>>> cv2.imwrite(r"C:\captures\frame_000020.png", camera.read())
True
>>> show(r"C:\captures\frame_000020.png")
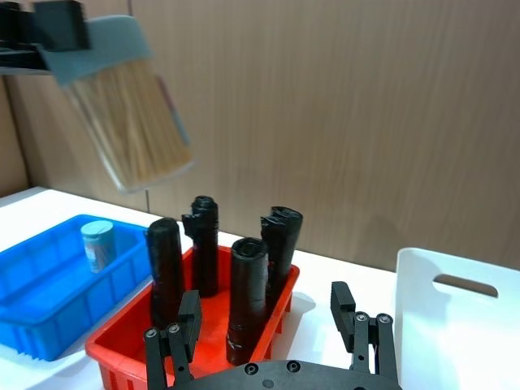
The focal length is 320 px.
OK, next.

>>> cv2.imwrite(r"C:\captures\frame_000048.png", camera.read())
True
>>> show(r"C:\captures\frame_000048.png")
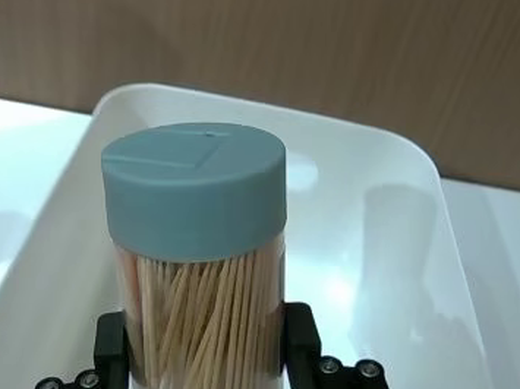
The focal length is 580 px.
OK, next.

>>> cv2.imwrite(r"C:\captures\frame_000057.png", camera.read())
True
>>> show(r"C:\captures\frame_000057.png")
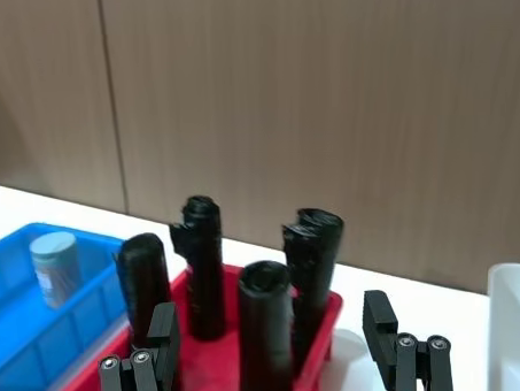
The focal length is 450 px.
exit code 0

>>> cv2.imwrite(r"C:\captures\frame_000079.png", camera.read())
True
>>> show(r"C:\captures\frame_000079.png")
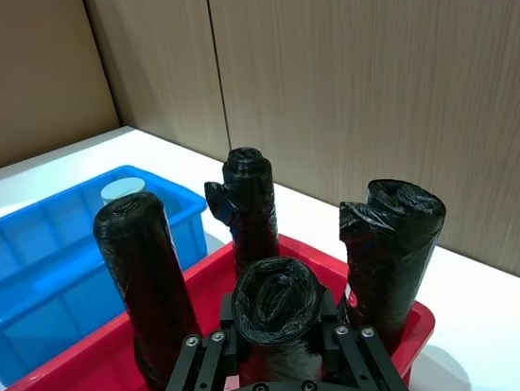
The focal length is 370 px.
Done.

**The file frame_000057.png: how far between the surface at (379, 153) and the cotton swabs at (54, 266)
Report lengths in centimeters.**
~40.3 centimeters

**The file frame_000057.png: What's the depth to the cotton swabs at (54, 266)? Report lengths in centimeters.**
About 51.6 centimeters.

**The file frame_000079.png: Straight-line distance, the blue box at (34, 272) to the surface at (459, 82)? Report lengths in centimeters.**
Estimated: 48.9 centimeters.

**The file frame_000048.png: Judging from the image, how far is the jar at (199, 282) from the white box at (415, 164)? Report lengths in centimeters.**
It's about 23.3 centimeters.

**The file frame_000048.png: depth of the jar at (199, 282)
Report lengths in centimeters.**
12.8 centimeters.

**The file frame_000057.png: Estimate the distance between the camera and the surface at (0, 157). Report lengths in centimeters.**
Close to 84.6 centimeters.

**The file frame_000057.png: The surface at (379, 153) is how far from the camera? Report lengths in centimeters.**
Depth: 55.4 centimeters.

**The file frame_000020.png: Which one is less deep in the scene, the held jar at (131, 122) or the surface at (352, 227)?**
Looks like the held jar at (131, 122).

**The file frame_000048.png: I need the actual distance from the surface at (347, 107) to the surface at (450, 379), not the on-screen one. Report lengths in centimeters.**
Around 25.6 centimeters, point to point.

